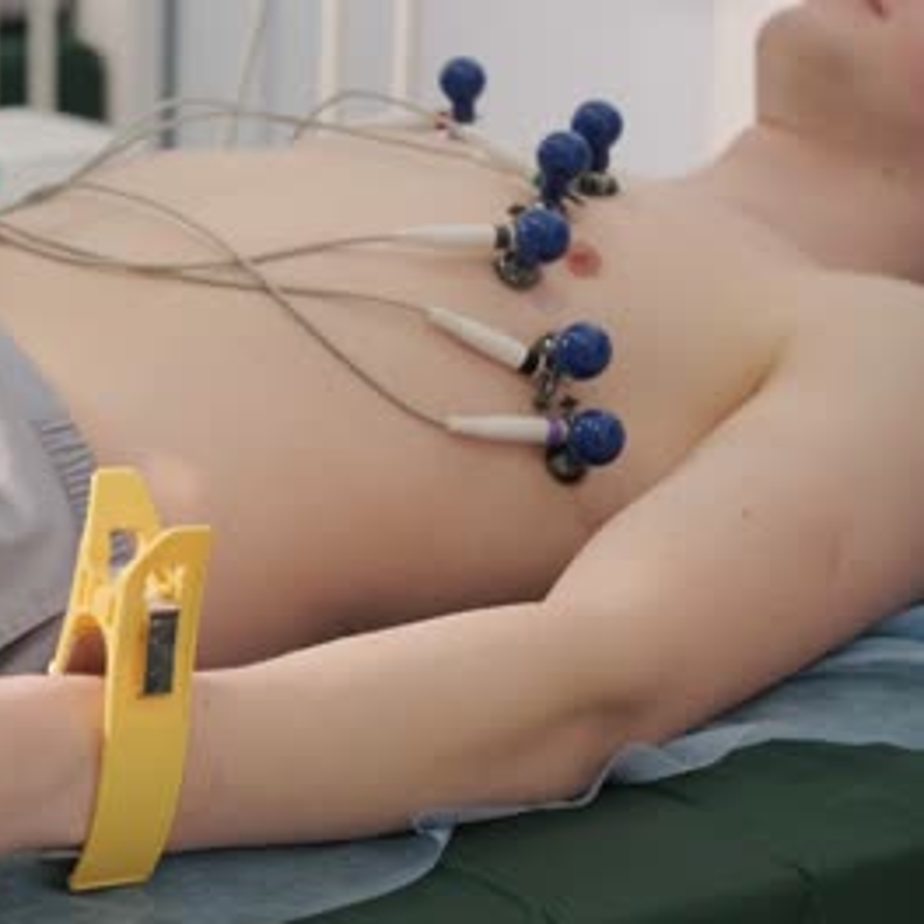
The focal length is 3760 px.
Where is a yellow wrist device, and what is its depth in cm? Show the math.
Location: (138, 670)
Opposite edges: (131, 883), (138, 477)
Size in pixels = √((138 − 131)² + (883 − 477)²) = 406 px
True size ≈ 13.5 cm
Distance = focal length × true size ÷ size in pixels = 3760 × 13.5 ÷ 406 = 125.0 cm
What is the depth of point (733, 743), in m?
1.41
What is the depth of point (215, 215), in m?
1.57
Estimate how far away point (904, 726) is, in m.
1.44
